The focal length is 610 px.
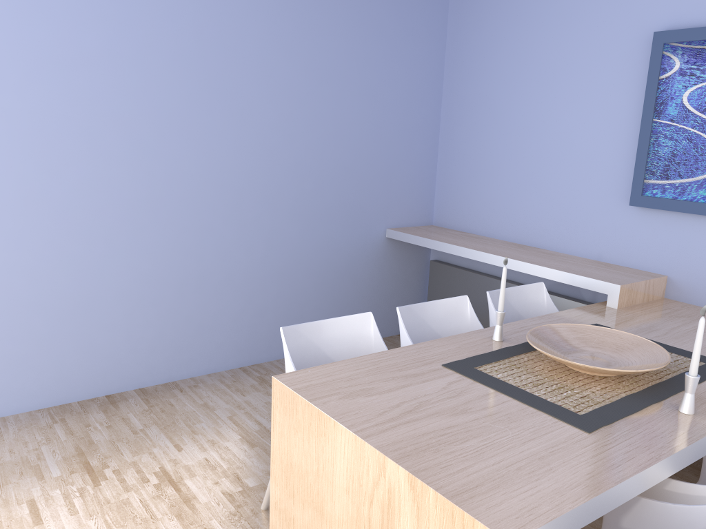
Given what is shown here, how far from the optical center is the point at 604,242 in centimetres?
357

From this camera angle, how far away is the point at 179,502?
2518mm

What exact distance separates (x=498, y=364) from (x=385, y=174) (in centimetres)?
235

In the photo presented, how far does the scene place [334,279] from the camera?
168 inches

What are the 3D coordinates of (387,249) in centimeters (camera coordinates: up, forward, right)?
(11, 449, 26)

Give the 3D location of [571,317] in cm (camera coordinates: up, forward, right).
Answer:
(-25, 286, 102)

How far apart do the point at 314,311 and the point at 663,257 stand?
2173mm

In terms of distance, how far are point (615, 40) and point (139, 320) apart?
3.10 meters

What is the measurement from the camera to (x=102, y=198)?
324 centimetres

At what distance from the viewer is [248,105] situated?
3.62m

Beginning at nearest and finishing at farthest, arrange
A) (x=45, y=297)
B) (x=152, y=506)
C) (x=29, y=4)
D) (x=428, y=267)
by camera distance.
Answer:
(x=152, y=506), (x=29, y=4), (x=45, y=297), (x=428, y=267)

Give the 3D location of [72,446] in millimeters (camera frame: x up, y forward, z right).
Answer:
(-867, 2906, -1336)

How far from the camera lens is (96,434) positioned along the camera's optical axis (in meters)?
3.03

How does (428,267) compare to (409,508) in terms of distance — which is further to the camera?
(428,267)

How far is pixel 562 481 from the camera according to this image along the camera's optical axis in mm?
1487

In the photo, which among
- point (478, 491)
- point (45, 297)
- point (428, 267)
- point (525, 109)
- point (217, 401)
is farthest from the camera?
point (428, 267)

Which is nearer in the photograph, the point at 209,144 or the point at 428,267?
the point at 209,144

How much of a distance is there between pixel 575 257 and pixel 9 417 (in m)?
3.27

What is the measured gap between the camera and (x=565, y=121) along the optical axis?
3.70 metres

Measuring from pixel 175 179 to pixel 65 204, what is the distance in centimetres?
59

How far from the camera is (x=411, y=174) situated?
14.7ft

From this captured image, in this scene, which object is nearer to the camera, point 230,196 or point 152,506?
point 152,506

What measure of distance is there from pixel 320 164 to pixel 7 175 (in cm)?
180
